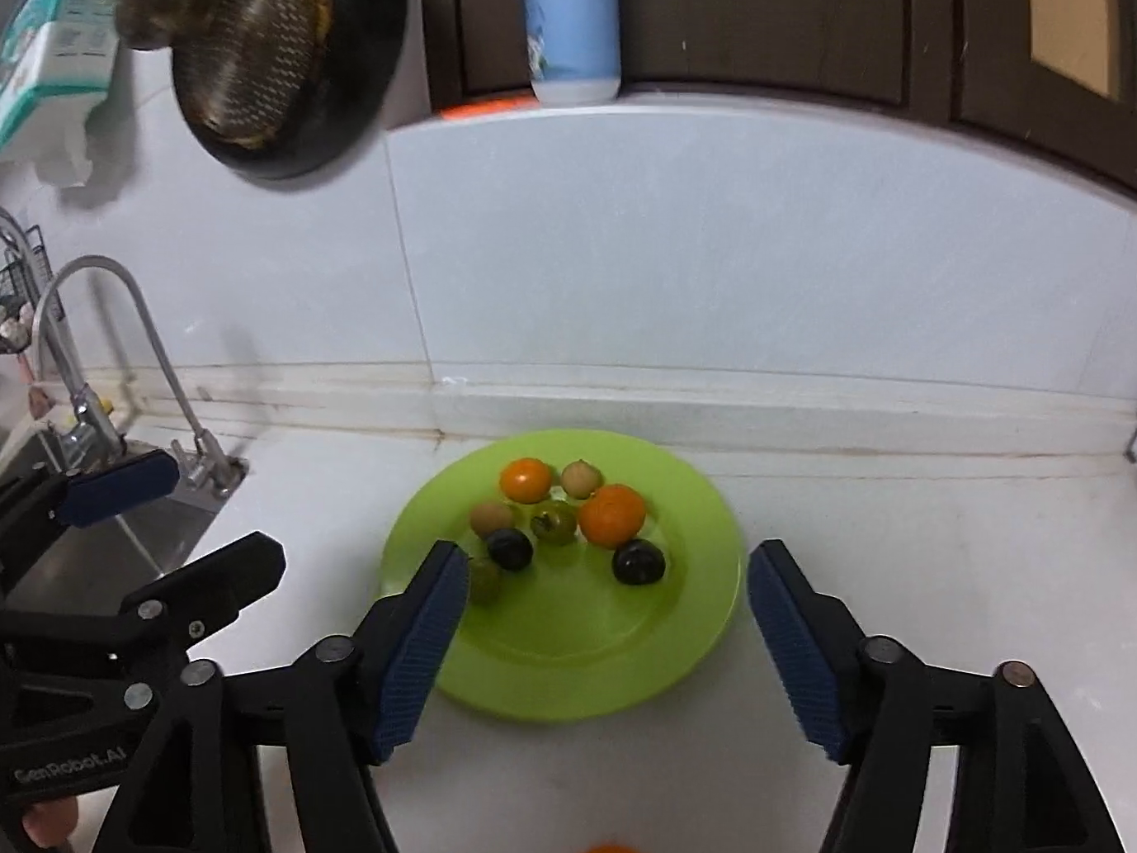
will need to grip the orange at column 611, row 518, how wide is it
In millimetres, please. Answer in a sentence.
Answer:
The orange at column 611, row 518 is approximately 41 mm in width.
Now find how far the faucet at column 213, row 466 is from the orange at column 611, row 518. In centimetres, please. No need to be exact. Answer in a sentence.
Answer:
A string stretched from the orange at column 611, row 518 to the faucet at column 213, row 466 would measure 37 cm.
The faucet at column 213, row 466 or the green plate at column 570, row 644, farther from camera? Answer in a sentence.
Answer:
Between the faucet at column 213, row 466 and the green plate at column 570, row 644, the one lying at greater depth is the faucet.
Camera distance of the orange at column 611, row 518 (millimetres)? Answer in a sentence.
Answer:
The camera is separated from the orange at column 611, row 518 by 293 mm.
